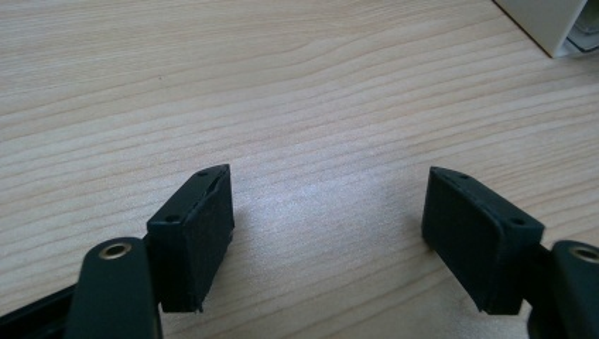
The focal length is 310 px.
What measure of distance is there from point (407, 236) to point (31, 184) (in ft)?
0.462

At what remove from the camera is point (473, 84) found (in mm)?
143

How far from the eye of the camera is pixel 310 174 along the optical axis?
119 mm

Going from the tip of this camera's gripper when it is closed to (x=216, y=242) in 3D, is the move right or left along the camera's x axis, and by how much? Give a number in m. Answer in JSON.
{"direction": "left", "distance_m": 0.033}

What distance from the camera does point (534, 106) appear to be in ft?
0.449

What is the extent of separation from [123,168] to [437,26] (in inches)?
6.63

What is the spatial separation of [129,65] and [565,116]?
0.661 ft

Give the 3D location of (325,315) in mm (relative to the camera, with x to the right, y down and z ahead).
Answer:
(9, 46, 95)

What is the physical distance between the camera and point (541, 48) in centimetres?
15.5

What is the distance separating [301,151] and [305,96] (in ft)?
0.096

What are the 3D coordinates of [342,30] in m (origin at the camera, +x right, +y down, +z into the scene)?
(0.023, -0.073, 0.161)

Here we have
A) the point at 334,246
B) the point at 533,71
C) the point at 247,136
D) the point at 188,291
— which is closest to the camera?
the point at 188,291

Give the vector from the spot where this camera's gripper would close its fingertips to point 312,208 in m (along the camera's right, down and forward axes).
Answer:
(-0.005, 0.008, 0.000)

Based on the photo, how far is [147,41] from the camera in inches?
6.06

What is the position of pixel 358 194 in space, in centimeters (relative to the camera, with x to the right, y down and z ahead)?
(2.3, 0.9, 11.5)

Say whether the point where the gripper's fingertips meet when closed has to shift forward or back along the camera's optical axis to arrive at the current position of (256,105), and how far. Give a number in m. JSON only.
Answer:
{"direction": "forward", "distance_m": 0.023}

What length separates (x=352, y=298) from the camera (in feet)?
0.321

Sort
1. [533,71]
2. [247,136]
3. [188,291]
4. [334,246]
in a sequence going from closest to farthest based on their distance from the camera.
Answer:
[188,291] < [334,246] < [247,136] < [533,71]

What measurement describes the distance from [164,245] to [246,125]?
0.239ft

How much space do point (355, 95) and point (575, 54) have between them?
117 millimetres

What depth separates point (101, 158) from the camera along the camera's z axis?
121 millimetres

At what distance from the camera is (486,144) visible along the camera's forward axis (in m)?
0.127

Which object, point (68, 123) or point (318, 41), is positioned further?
point (318, 41)

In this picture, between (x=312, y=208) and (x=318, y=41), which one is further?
(x=318, y=41)

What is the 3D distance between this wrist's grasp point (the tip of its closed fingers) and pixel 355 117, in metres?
0.038

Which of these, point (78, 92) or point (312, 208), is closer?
point (312, 208)

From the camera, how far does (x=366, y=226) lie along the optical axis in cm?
10.9
